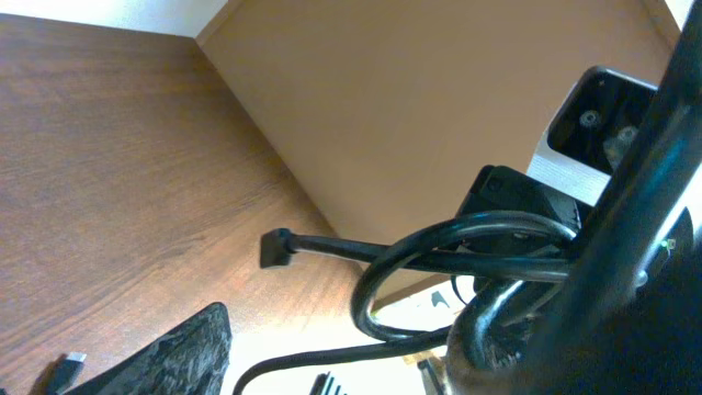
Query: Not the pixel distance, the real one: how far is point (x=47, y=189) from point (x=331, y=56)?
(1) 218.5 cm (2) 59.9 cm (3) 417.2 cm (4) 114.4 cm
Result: 2
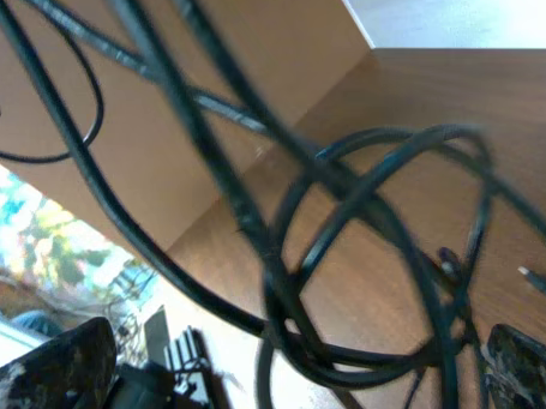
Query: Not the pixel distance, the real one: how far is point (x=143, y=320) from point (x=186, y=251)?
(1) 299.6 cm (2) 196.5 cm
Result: 2
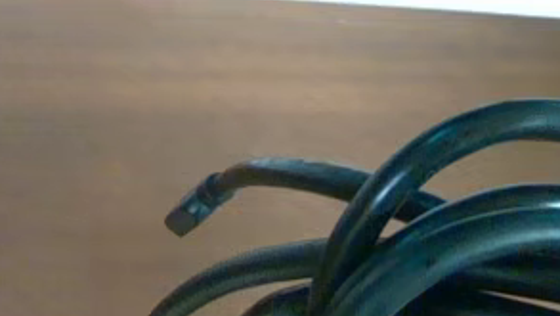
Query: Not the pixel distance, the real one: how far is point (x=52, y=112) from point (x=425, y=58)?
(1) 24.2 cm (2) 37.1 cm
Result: 2
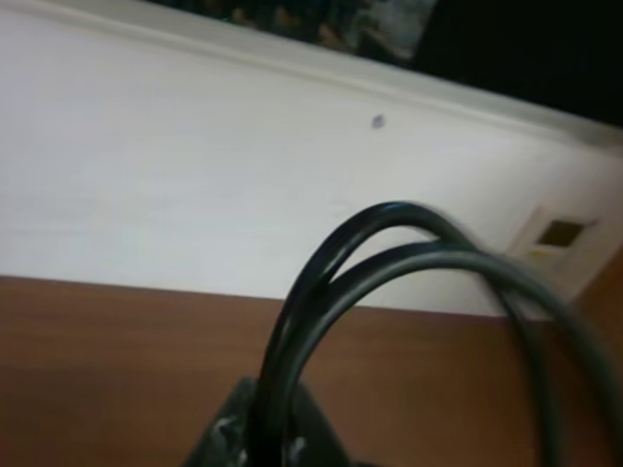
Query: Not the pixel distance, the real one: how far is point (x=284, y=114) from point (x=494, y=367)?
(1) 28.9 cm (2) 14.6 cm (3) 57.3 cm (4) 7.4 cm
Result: 3
